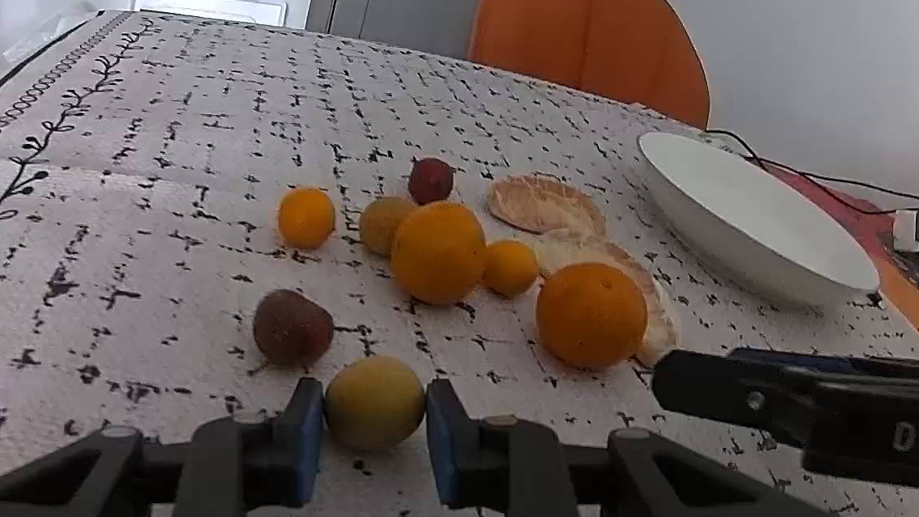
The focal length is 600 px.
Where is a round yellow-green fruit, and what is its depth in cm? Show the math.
Position in the image: (377, 395)
Endpoints: (374, 356), (374, 450)
Size in pixels = 450 - 356 = 94 px
True size ~ 2.5 cm
Depth = focal length * true size / size in pixels = 600 * 2.5 / 94 = 16.0 cm
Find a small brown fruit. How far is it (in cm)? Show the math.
Position in the image: (292, 329)
Endpoints: (256, 309), (325, 352)
Size in pixels = sqrt((325 - 256)**2 + (352 - 309)**2) = 81 px
True size ~ 2.5 cm
Depth = focal length * true size / size in pixels = 600 * 2.5 / 81 = 18.5 cm
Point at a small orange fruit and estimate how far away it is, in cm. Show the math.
Position in the image: (592, 315)
Endpoints: (591, 262), (591, 368)
Size in pixels = 368 - 262 = 106 px
True size ~ 4.0 cm
Depth = focal length * true size / size in pixels = 600 * 4.0 / 106 = 22.6 cm
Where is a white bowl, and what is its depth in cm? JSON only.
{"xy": [758, 248], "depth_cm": 28.5}
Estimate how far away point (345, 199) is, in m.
0.29
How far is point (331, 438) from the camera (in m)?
0.17
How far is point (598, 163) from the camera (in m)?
0.43
